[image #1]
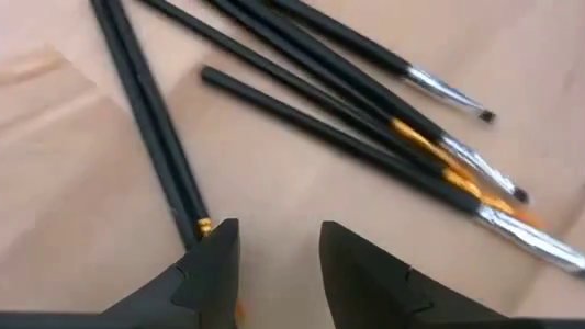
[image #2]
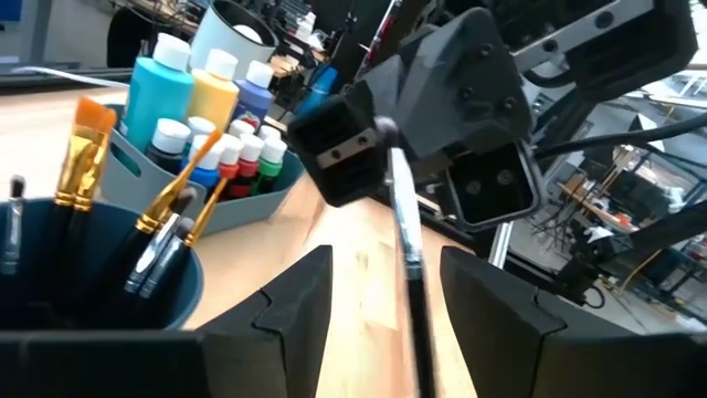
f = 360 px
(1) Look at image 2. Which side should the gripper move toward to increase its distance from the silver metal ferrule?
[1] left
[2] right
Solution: 2
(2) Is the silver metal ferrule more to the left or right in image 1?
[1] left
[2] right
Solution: 2
